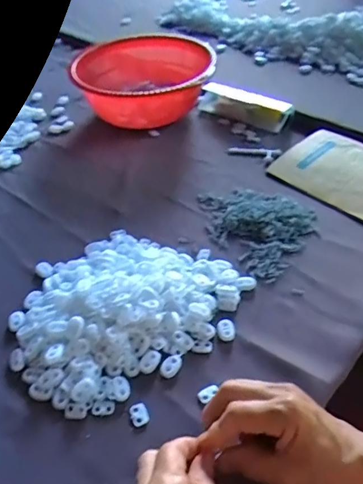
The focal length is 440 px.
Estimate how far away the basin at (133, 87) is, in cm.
76.9
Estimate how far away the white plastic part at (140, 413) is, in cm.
38.2
